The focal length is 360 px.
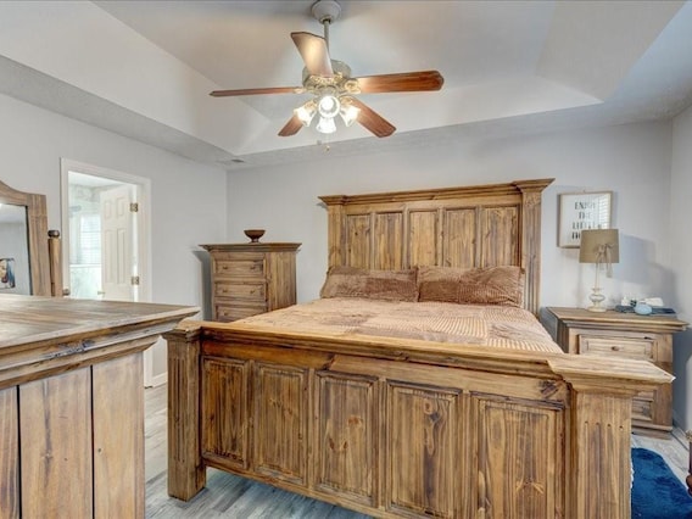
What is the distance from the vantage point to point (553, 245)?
338 cm

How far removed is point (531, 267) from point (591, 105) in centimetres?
134

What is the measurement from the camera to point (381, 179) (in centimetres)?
396

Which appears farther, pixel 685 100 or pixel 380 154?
pixel 380 154

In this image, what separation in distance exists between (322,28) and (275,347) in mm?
2023

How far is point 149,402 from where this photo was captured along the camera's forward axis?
317 cm

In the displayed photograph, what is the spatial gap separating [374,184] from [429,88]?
1.91 meters

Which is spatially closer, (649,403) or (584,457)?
(584,457)

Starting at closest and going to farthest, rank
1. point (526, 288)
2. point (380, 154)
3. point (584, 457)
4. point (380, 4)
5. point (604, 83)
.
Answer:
1. point (584, 457)
2. point (380, 4)
3. point (604, 83)
4. point (526, 288)
5. point (380, 154)

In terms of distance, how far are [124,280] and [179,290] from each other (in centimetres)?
54

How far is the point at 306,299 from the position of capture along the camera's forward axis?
4285 mm

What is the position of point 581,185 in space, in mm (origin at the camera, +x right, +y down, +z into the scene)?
(2076, -650, 3308)

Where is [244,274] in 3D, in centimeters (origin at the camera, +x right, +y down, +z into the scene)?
(-108, 16, 381)

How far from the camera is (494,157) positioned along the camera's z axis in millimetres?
3566

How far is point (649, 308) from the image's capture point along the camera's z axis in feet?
9.32

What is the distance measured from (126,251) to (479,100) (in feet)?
11.8

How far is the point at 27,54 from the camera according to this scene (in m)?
1.99

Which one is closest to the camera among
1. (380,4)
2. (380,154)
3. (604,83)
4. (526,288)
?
(380,4)

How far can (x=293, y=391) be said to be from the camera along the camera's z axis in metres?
1.74

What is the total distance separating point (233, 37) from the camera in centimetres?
243

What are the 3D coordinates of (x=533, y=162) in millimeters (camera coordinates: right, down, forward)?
(1722, -894, 3442)

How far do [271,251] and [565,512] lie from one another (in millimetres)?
3027
